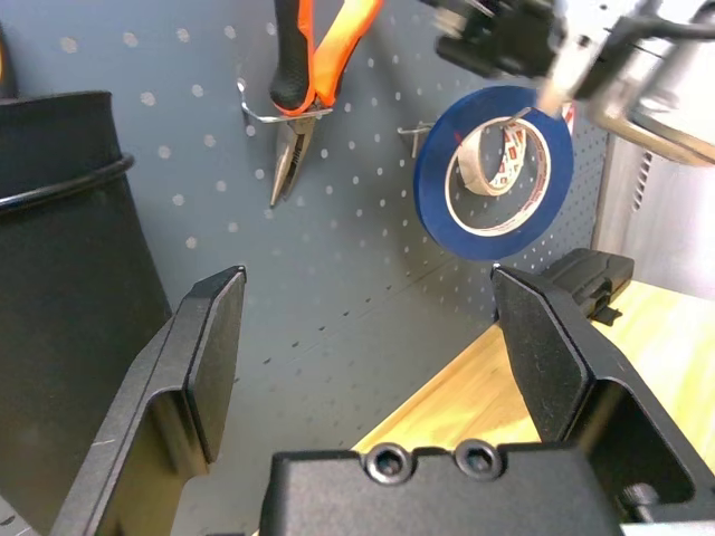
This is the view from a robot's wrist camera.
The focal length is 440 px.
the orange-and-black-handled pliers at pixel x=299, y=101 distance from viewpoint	0.22 metres
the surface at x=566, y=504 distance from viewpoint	0.06 metres
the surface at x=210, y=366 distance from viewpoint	0.09 metres
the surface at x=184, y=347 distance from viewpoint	0.09 metres
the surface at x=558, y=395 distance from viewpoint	0.09 metres
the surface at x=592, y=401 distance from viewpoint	0.08 metres
